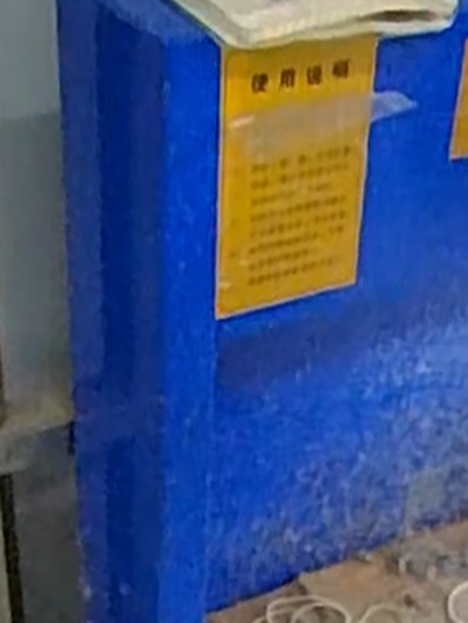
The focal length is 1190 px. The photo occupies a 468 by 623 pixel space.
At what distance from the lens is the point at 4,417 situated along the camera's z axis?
2.238 ft

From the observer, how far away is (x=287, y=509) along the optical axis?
81.5cm

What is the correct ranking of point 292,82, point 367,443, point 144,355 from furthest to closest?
1. point 367,443
2. point 144,355
3. point 292,82

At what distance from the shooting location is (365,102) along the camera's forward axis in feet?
1.744

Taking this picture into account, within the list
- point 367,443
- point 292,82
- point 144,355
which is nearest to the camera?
point 292,82

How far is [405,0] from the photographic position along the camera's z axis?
50.8cm

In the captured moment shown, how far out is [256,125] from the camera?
51.6 centimetres

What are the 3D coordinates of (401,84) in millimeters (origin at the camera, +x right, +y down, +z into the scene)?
(77, -103, 549)

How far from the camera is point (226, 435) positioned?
75.8cm

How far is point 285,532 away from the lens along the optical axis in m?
0.824

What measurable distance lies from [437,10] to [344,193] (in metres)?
0.096

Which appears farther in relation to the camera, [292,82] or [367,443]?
[367,443]

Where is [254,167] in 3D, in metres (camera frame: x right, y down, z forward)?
(0.009, -0.063, 0.534)

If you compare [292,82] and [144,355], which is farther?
[144,355]

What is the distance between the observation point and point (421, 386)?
0.835m

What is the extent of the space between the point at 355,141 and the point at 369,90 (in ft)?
0.077

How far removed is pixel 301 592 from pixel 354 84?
16.70 inches

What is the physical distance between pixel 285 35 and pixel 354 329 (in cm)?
31.4

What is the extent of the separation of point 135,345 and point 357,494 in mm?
245

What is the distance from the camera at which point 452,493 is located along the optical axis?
90.5cm

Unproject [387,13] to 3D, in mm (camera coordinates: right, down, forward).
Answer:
(64, -123, 504)

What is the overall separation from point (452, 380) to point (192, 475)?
21.0 centimetres
